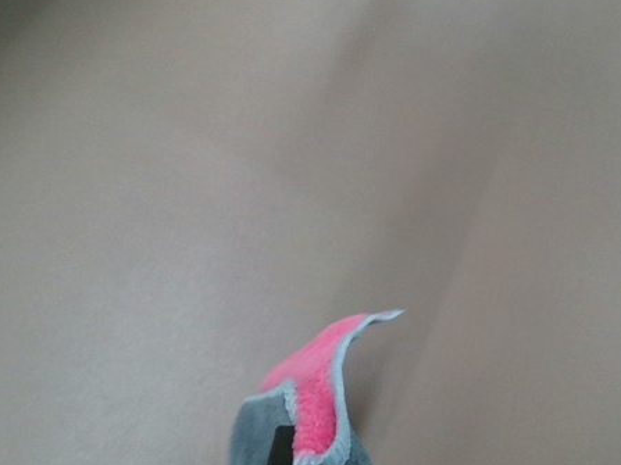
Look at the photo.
Input: Distance from camera to the towel at pixel (324, 387): does it exceed 30 centimetres?
Output: No
Input: Distance from camera to point (359, 38): does it exceed 100 centimetres?
Output: No
Input: Distance from camera to point (127, 368): does it exceed 20 centimetres?
Output: Yes
Input: Distance from camera to point (489, 207): does it exceed 100 centimetres?
Output: No
Input: Distance from camera to point (242, 111): does it exceed 24 centimetres?
Output: Yes
